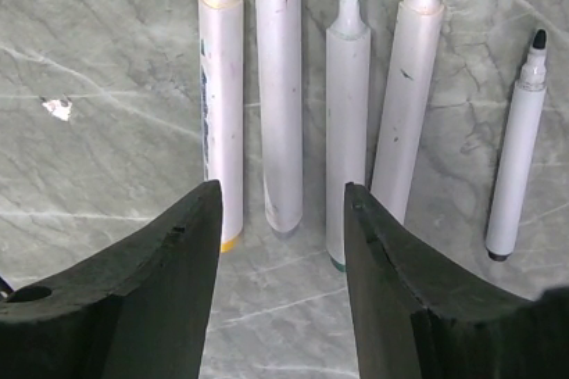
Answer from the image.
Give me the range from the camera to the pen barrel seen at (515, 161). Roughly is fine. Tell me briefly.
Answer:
Around 175 mm.
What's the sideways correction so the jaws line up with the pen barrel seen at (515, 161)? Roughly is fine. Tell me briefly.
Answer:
Roughly 75 mm right for the pen barrel seen at (515, 161).
